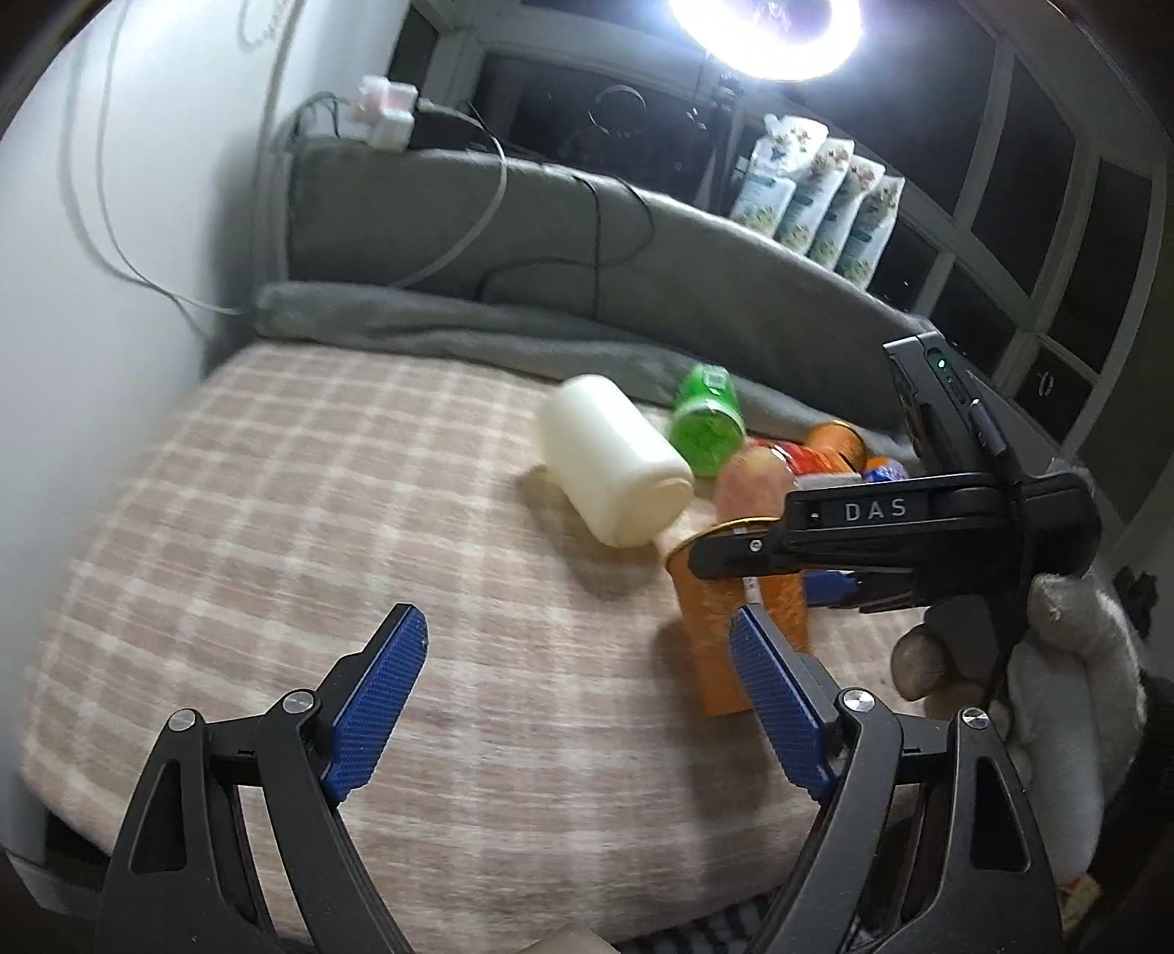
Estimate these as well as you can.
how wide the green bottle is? 5.9 centimeters
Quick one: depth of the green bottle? 35.1 centimeters
